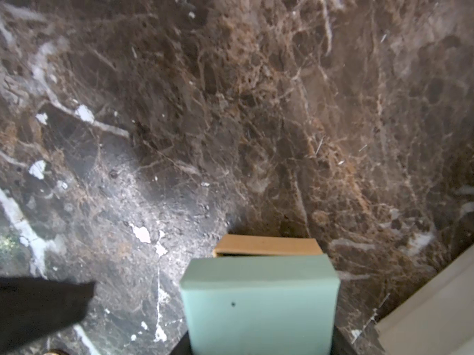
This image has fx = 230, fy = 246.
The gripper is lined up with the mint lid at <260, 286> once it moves 0.0 centimetres left and 3.5 centimetres up.
